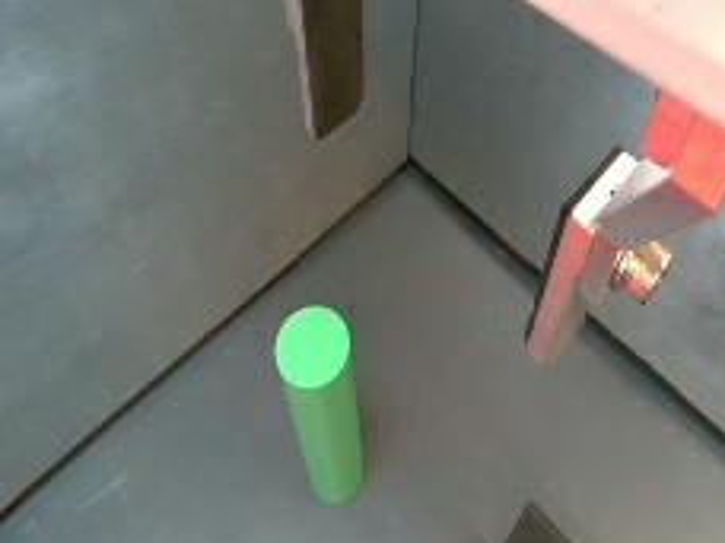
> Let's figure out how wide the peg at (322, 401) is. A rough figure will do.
The physical width of the peg at (322, 401) comes out to 30 mm.
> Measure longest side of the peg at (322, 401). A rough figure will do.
Taking its longest dimension, the peg at (322, 401) measures about 101 mm.
